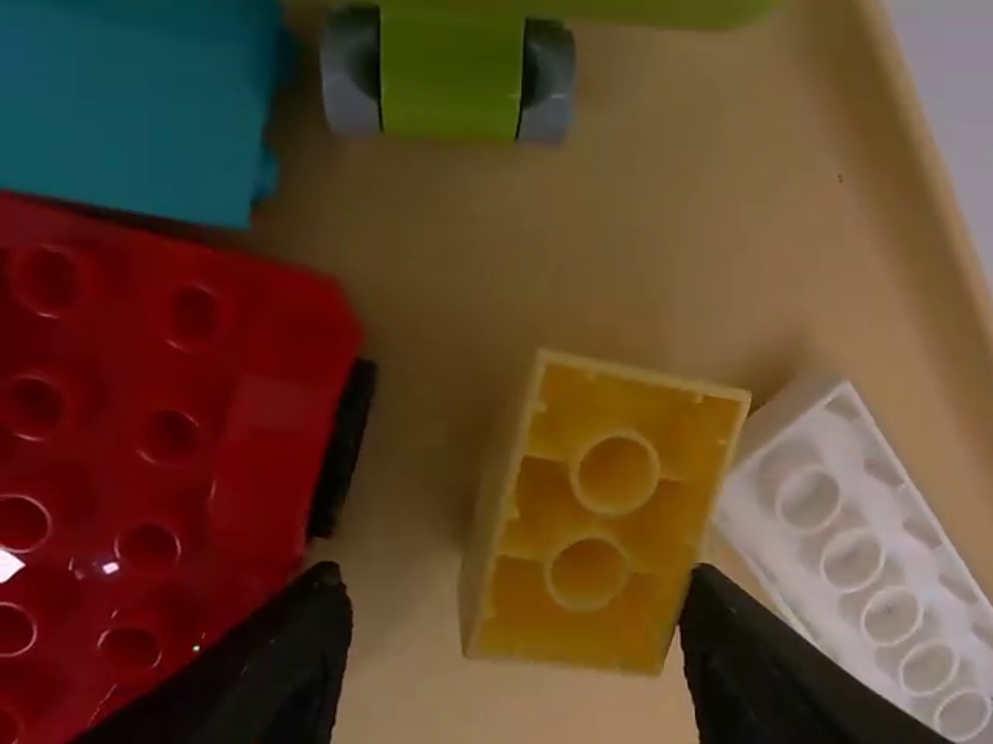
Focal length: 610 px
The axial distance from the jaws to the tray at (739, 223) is 0.034 metres.
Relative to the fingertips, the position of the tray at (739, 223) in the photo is higher.
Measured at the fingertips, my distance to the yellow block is 0.025 metres.
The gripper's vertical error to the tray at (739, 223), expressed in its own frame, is 0.051 metres up.
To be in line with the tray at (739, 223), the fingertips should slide 0.039 metres right.
